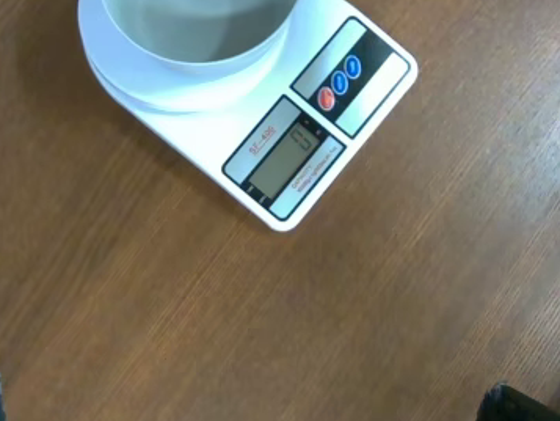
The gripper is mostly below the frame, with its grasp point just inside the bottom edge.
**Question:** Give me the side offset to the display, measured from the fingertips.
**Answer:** right 17 mm

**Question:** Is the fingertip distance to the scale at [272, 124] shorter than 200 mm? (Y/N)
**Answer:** N

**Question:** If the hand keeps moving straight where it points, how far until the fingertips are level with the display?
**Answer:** 249 mm

